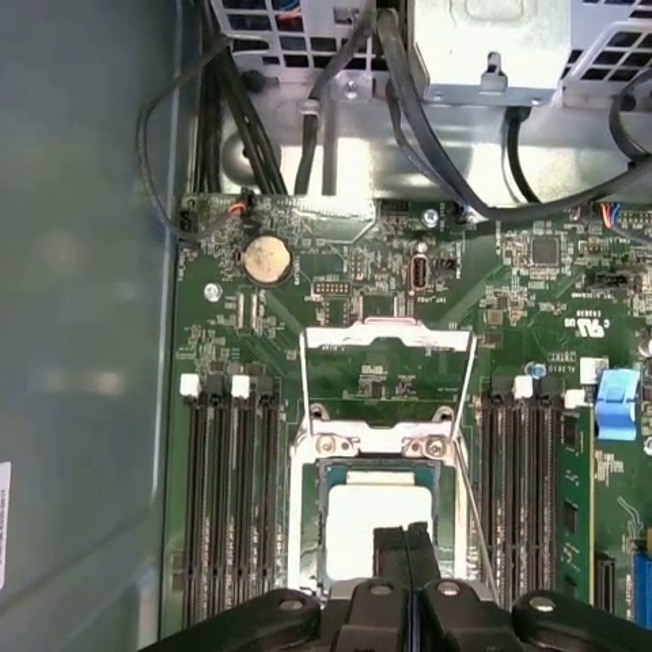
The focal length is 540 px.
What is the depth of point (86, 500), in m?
0.165
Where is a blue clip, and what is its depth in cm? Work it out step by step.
Location: (617, 387)
Opposite edges: (615, 439), (618, 370)
Apparent size = √((618 − 615)² + (439 − 370)²) = 69 px
Real size ≈ 3.0 cm
Depth = focal length × real size ÷ apparent size = 540 × 3.0 ÷ 69 = 23.5 cm
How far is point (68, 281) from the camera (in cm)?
15.3
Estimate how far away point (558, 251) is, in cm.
24.1
